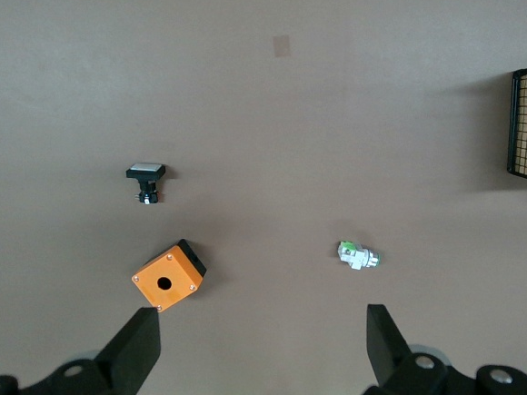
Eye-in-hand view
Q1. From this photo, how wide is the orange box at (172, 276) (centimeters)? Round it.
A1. 9 centimeters

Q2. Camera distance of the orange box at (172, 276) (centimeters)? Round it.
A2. 53 centimeters

